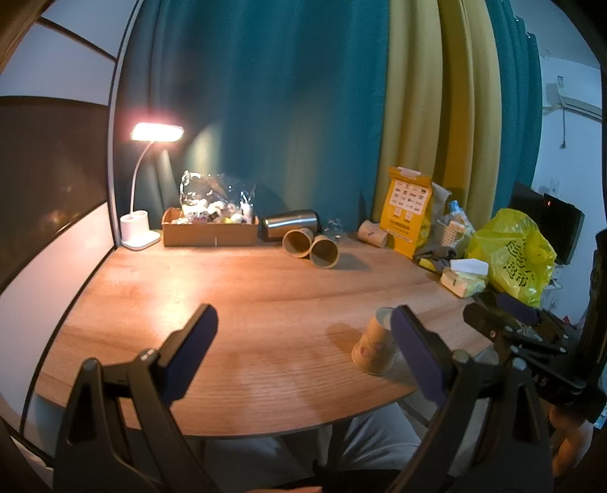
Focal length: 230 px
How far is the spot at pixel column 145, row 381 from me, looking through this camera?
0.056 metres.
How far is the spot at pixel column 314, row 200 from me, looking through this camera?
0.741 metres.
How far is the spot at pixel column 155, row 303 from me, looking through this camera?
0.345 metres.
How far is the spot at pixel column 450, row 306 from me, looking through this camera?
0.450 metres.
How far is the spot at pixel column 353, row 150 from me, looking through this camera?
0.702 metres.
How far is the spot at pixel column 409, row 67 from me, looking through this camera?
0.579 metres.
